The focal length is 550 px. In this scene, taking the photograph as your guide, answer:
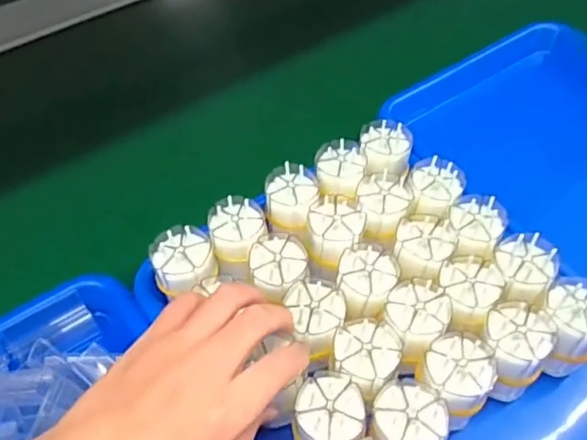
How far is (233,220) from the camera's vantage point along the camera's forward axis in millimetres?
376

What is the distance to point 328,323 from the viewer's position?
0.33 m

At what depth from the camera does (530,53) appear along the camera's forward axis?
0.57 m

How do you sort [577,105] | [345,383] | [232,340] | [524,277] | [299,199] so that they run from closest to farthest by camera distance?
[232,340] < [345,383] < [524,277] < [299,199] < [577,105]

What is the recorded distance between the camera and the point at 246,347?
26.6 cm

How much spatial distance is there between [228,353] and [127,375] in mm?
47

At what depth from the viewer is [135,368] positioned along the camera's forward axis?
0.26 metres

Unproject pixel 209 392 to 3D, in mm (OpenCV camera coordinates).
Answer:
(-37, 76, 247)

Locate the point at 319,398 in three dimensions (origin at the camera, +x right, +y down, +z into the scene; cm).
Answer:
(1.4, 9.6, 30.2)

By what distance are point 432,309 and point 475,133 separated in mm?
330

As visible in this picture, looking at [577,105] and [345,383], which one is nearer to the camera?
[345,383]

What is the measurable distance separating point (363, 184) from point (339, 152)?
0.04m

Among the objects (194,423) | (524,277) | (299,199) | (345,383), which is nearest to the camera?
(194,423)

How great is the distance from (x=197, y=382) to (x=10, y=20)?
0.62 meters

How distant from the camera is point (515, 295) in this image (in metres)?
0.36

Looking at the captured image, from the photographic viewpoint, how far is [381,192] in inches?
15.29

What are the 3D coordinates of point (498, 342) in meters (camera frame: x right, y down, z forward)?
(0.119, 0.071, 0.324)

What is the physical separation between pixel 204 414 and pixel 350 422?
3.44 inches

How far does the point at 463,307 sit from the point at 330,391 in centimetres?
10.0

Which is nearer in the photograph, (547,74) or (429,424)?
(429,424)

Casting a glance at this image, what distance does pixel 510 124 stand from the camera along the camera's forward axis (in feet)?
1.94

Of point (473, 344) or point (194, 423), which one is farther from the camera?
point (473, 344)

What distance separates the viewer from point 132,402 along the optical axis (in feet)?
0.81
